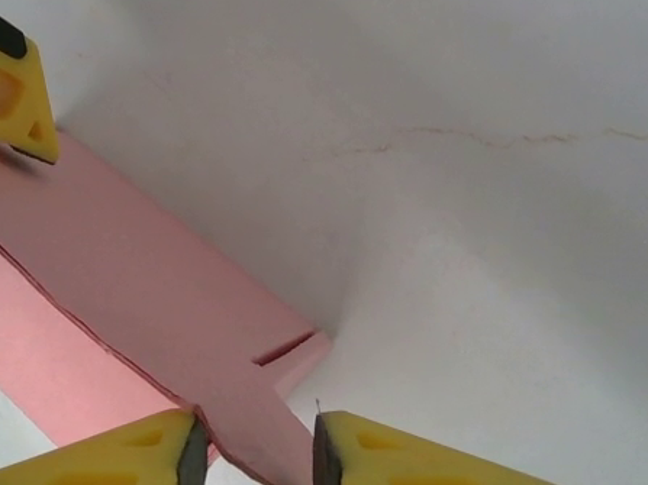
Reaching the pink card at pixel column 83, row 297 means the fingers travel 3.8 cm left, 0.6 cm up and 3.3 cm forward.
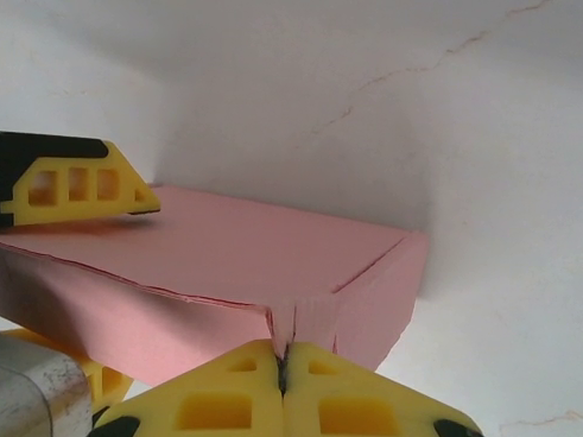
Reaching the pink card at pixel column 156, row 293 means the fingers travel 3.1 cm left, 0.1 cm up and 2.2 cm forward.
